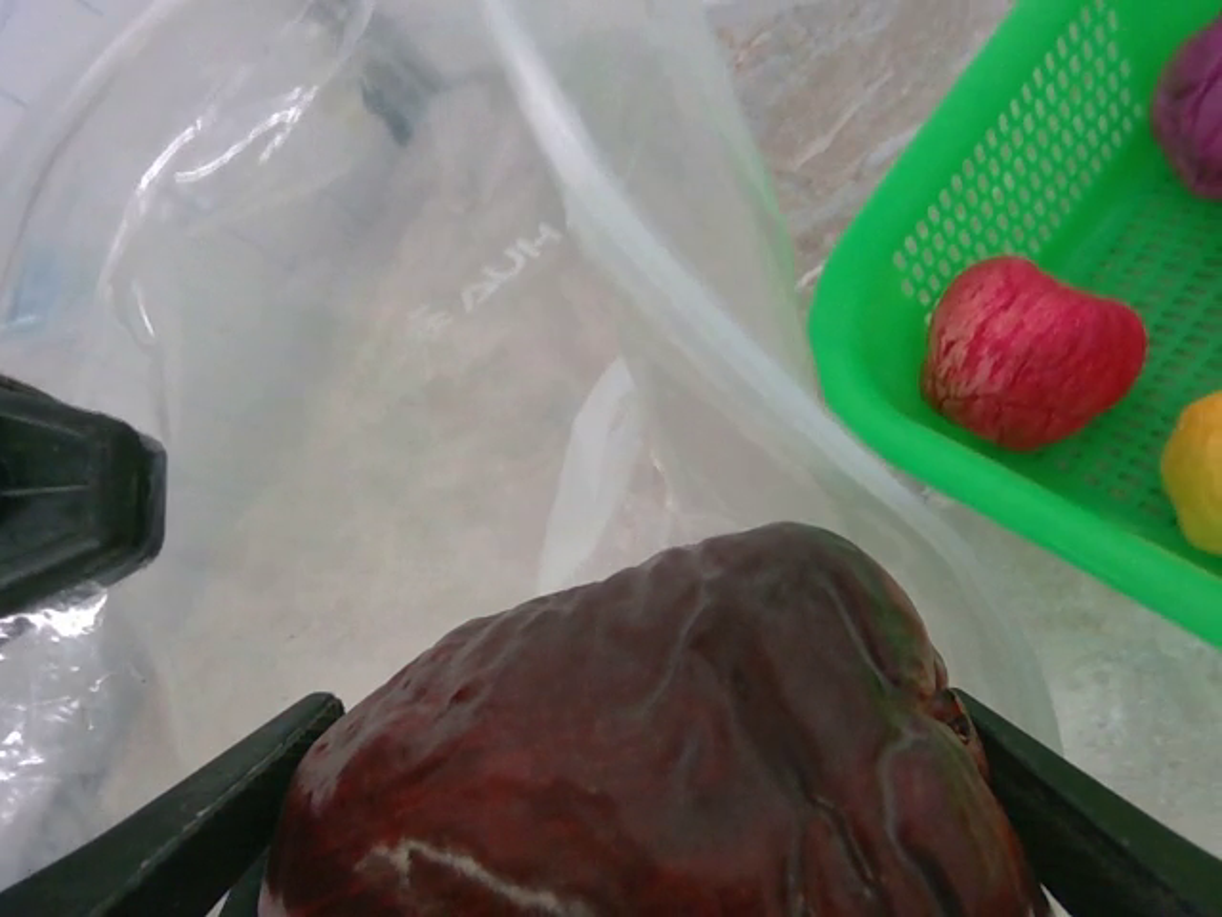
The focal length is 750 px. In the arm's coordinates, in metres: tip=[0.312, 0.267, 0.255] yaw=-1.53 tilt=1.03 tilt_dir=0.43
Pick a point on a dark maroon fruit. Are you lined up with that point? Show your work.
Dark maroon fruit: pixel (631, 746)
Going straight down, the gripper lands at: (634, 732)
Gap right in the picture ~ 0.014 m
Gap up in the picture ~ -0.005 m
Picture right, in the arm's axes = (cos(yaw), sin(yaw)) = (cos(-1.53), sin(-1.53)) = (0.041, -0.999)
Picture up, in the arm's axes = (-sin(yaw), cos(yaw)) = (0.999, 0.041)
Move = gap right * picture right + gap up * picture up = 0.014 * (0.041, -0.999) + (-0.005) * (0.999, 0.041) = (-0.004, -0.014) m
Target = tip + move = (0.312, 0.267) + (-0.004, -0.014) = (0.308, 0.253) m
Length of the move = sqrt((-0.004)**2 + (-0.014)**2) = 0.015 m
Lined up (within 0.02 m)? 0.015 < 0.02, so yes
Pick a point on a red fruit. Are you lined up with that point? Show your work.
Red fruit: pixel (1032, 348)
Going straight down, the gripper lands at: (634, 732)
Gap right in the picture ~ 0.055 m
Gap up in the picture ~ 0.139 m
Picture right, in the arm's axes = (cos(yaw), sin(yaw)) = (cos(-1.53), sin(-1.53)) = (0.041, -0.999)
Picture up, in the arm's axes = (-sin(yaw), cos(yaw)) = (0.999, 0.041)
Move = gap right * picture right + gap up * picture up = 0.055 * (0.041, -0.999) + 0.139 * (0.999, 0.041) = (0.141, -0.049) m
Target = tip + move = (0.312, 0.267) + (0.141, -0.049) = (0.453, 0.218) m
Length of the move = sqrt(0.141**2 + (-0.049)**2) = 0.149 m
Lined up (within 0.02 m)? 0.149 >= 0.02, so no
